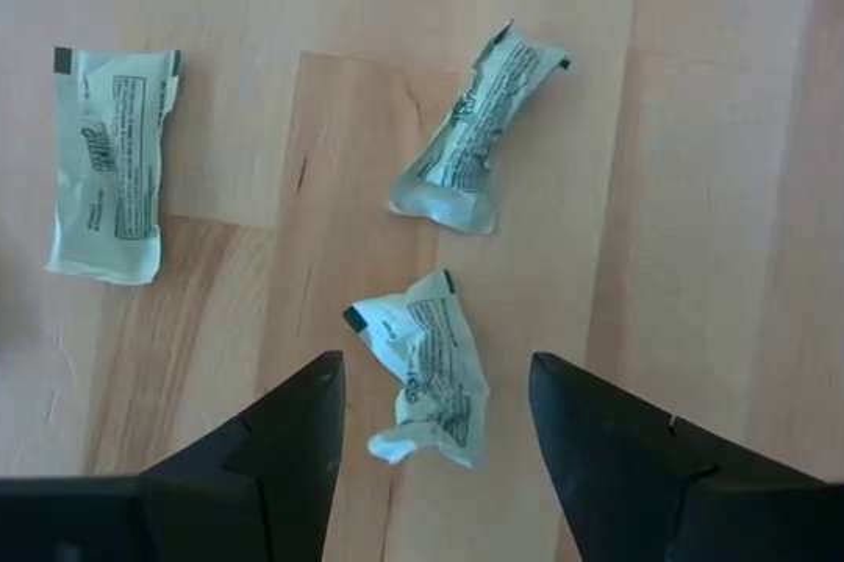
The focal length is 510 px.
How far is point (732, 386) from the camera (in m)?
0.14
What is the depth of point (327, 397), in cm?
8.5
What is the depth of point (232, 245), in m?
0.14
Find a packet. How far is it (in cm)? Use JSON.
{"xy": [116, 88], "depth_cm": 13.5}
